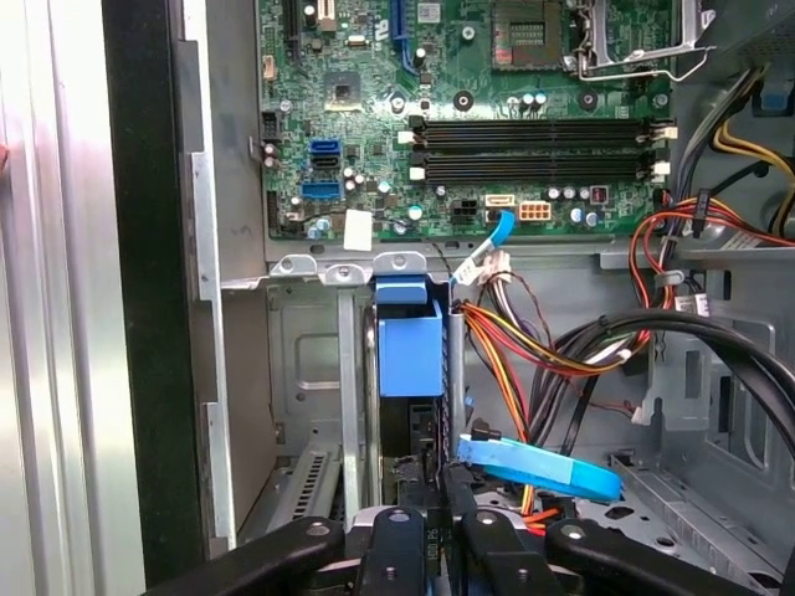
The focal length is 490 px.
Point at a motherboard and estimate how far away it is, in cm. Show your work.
Position in the image: (426, 114)
Opposite edges: (261, 120), (667, 120)
Size in pixels = 667 - 261 = 406 px
Real size: about 23.8 cm
Depth = focal length * real size / size in pixels = 490 * 23.8 / 406 = 28.7 cm
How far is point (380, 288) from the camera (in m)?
0.16
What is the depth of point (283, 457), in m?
0.32
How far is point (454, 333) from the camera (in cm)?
17.4
